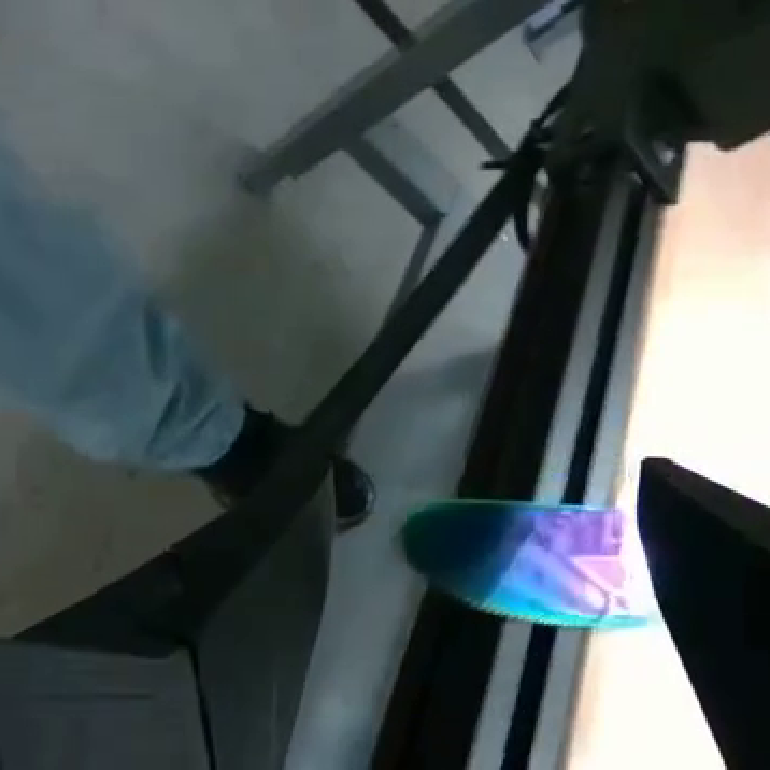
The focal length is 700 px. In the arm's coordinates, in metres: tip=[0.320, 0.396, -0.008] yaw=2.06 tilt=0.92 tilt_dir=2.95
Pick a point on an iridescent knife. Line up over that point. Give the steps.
Iridescent knife: at (538, 566)
Going straight down, the gripper lands at: (506, 501)
Error right in the image ~ 0.003 m
Error up in the image ~ -0.009 m
Image right, in the arm's axes = (cos(yaw), sin(yaw)) = (cos(2.06), sin(2.06)) = (-0.470, 0.883)
Image up, in the arm's axes = (-sin(yaw), cos(yaw)) = (-0.883, -0.470)
Move = error right * image right + error up * image up = 0.003 * (-0.470, 0.883) + (-0.009) * (-0.883, -0.470) = (0.007, 0.007) m
Target = tip + move = (0.320, 0.396) + (0.007, 0.007) = (0.327, 0.403) m
Distance to move = sqrt(0.007**2 + 0.007**2) = 0.010 m
Lined up to begin with (within 0.02 m)? 0.010 < 0.02, so yes
